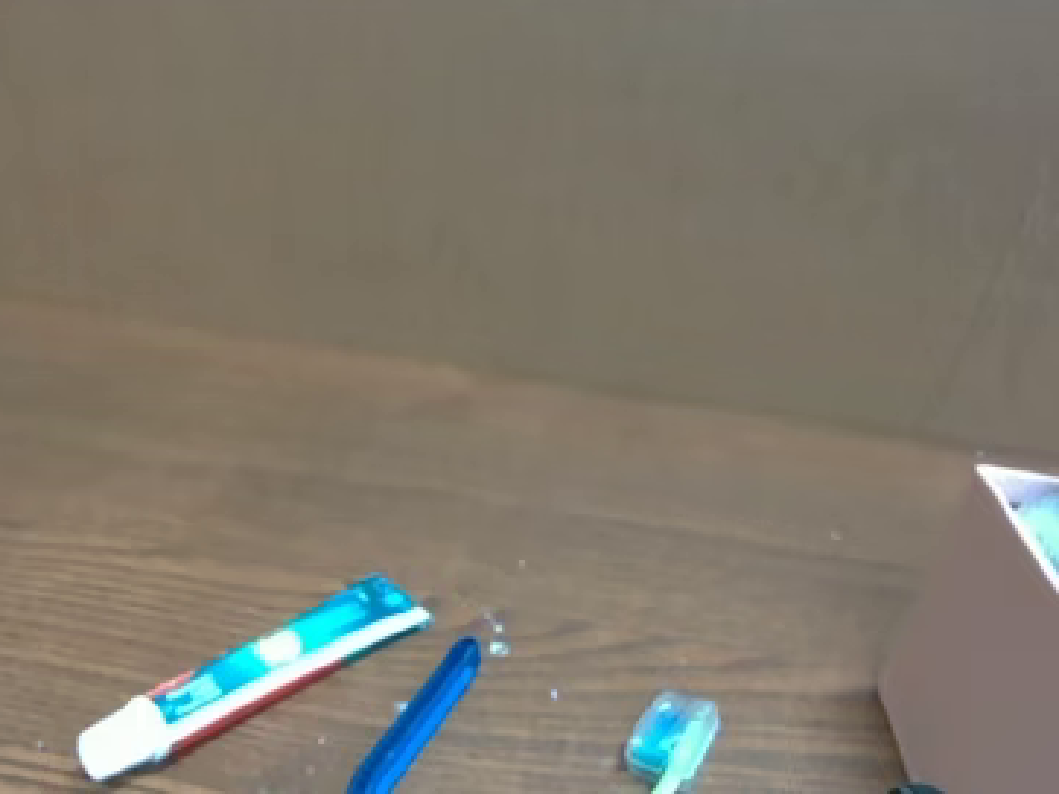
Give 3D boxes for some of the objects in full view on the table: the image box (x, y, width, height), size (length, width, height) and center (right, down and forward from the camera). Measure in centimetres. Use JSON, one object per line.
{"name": "toothpaste tube", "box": [76, 575, 356, 207], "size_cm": [13.9, 2.6, 2.1], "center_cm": [-9.1, 9.7, 32.0]}

